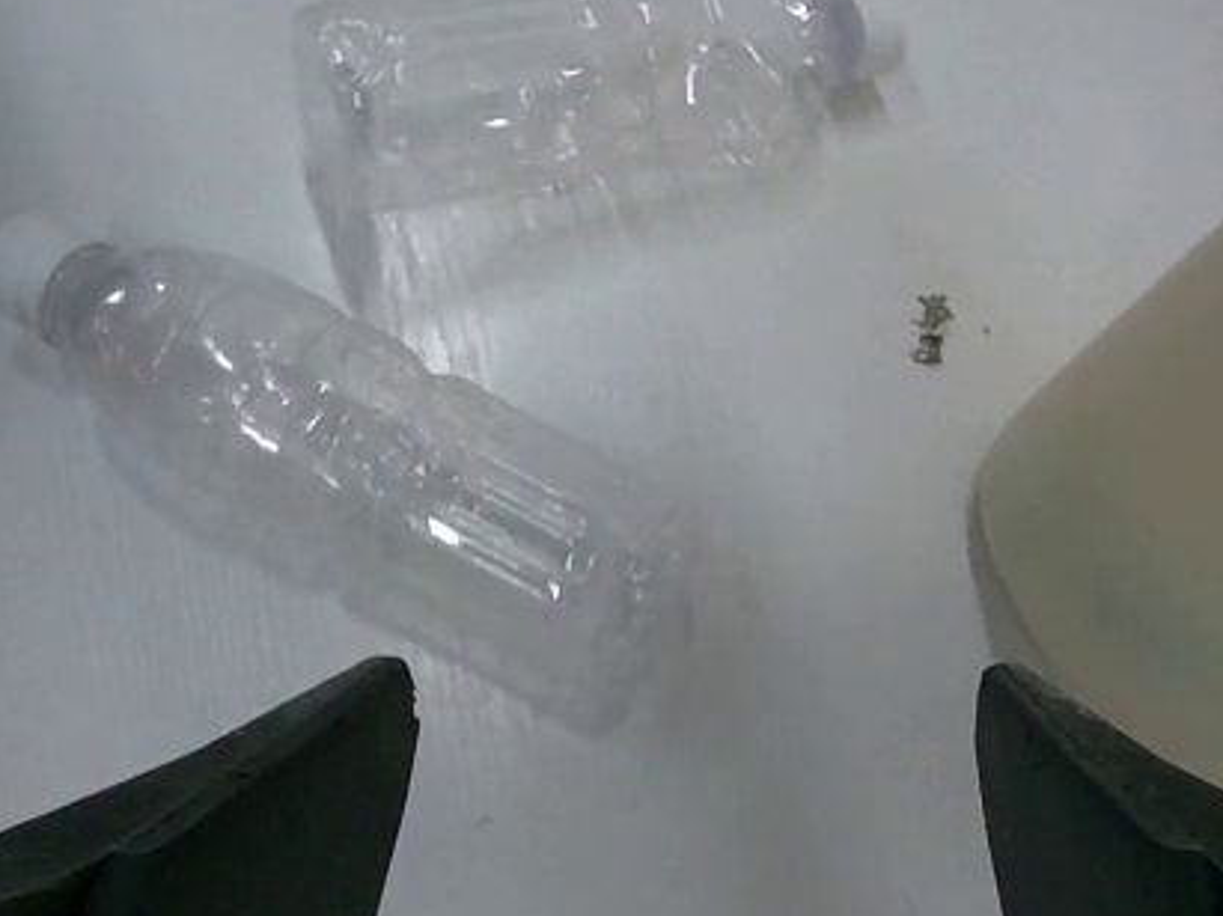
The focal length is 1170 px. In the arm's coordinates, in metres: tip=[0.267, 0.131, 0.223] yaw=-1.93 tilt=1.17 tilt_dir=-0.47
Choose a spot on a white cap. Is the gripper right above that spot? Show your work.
White cap: pixel (22, 266)
Where the gripper would land: (527, 792)
Error right in the picture ≈ -0.162 m
Error up in the picture ≈ 0.152 m
Picture right, in the arm's axes = (cos(yaw), sin(yaw)) = (cos(-1.93), sin(-1.93)) = (-0.352, -0.936)
Picture up, in the arm's axes = (-sin(yaw), cos(yaw)) = (0.936, -0.352)
Move = error right * picture right + error up * picture up = -0.162 * (-0.352, -0.936) + 0.152 * (0.936, -0.352) = (0.199, 0.098) m
Goal = tip + move = (0.267, 0.131) + (0.199, 0.098) = (0.466, 0.229) m
Distance to move = sqrt(0.199^2 + 0.098^2) = 0.222 m
Lined up (within 0.02 m)? 0.222 >= 0.02, so no
